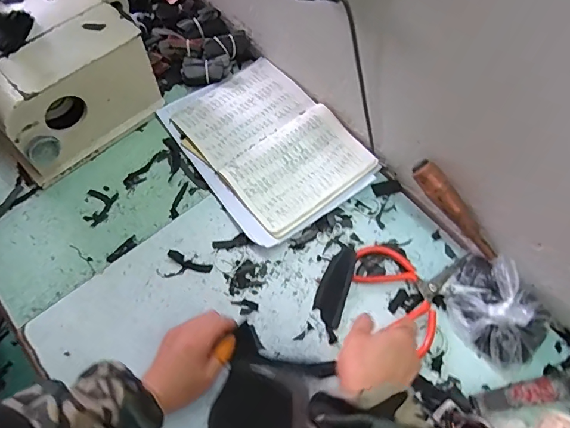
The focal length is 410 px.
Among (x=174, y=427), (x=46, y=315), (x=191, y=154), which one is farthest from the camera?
(x=191, y=154)

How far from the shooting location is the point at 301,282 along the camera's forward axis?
0.57 meters

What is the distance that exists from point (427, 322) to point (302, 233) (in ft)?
0.67

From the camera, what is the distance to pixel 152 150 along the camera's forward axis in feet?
2.15

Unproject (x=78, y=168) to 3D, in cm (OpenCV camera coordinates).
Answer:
(-31.9, -7.1, 63.5)

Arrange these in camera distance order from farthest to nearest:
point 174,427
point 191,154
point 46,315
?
point 191,154 > point 46,315 > point 174,427

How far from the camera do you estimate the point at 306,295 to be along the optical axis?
0.56 m

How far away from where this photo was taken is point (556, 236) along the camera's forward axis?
19.22 inches

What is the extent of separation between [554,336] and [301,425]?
1.157 ft

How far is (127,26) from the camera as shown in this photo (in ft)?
1.88

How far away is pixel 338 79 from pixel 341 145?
0.323 feet

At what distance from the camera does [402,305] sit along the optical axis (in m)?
0.56

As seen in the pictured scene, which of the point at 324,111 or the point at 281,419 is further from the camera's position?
the point at 324,111

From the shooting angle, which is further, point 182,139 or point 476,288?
point 182,139

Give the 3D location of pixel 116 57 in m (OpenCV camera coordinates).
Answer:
(-0.235, -0.218, 0.572)

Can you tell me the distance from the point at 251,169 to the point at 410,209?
248mm

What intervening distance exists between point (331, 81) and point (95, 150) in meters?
0.38

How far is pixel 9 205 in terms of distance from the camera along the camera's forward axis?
1.978ft

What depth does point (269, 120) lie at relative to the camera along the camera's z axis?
0.66 meters

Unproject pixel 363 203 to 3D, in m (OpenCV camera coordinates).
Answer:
(0.119, -0.015, 0.623)

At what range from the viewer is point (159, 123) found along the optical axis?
67.3cm

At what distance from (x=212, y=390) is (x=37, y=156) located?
1.367 ft

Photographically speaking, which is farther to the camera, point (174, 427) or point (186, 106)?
point (186, 106)
